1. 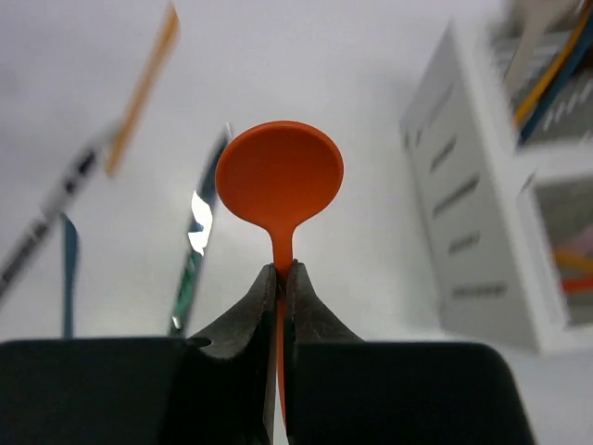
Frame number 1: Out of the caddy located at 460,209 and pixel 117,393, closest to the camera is pixel 117,393.
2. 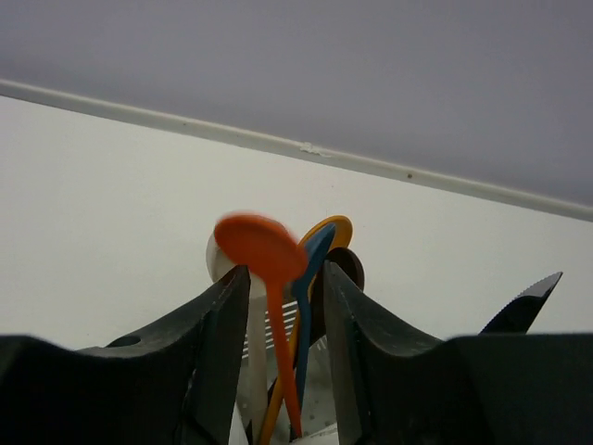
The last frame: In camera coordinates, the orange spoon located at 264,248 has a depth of 16 cm.
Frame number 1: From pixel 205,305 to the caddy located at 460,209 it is 22 cm.
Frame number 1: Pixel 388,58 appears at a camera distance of 38 cm.
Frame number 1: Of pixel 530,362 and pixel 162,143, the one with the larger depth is pixel 162,143.
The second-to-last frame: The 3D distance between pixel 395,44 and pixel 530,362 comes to 33 cm.
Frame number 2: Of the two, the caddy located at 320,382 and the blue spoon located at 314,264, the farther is the caddy.
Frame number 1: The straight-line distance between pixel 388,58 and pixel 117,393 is 41 cm.
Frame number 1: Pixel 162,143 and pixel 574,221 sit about 35 cm from each other.
